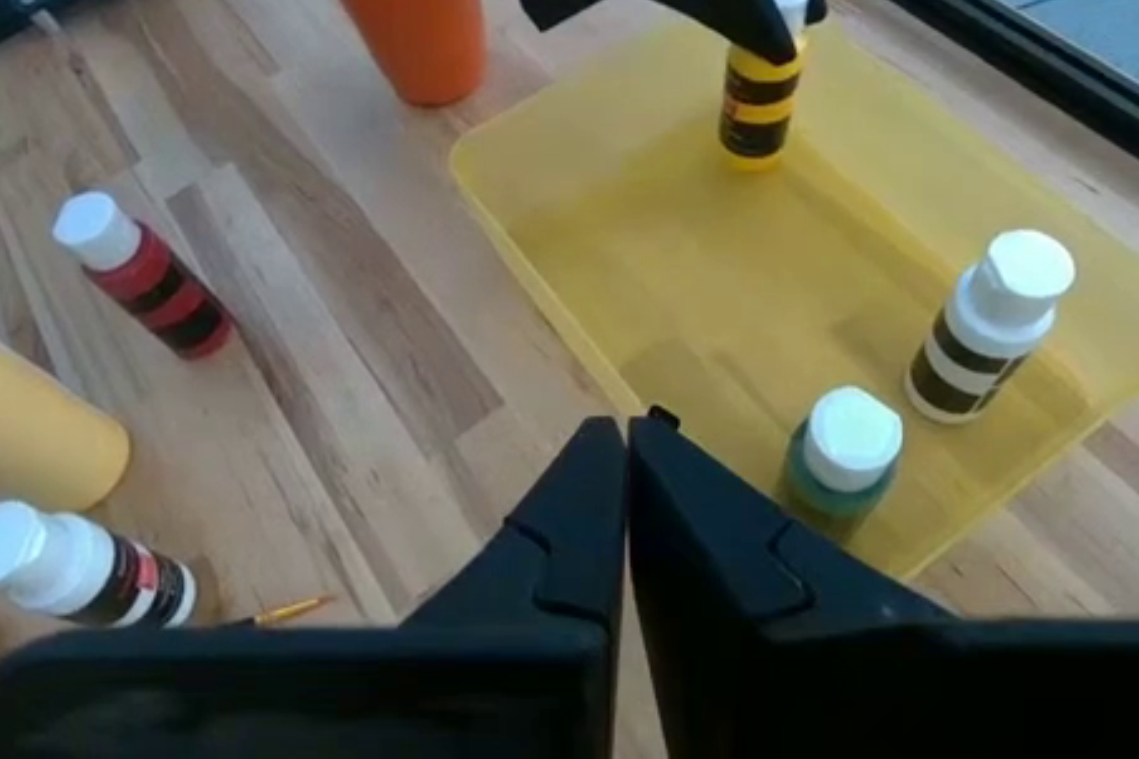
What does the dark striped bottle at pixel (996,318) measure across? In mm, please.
~33mm

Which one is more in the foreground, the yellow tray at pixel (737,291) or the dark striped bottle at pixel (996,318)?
the dark striped bottle

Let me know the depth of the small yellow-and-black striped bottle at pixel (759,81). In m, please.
~0.363m

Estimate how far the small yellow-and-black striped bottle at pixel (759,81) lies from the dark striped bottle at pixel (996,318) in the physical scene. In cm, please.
~14.8cm

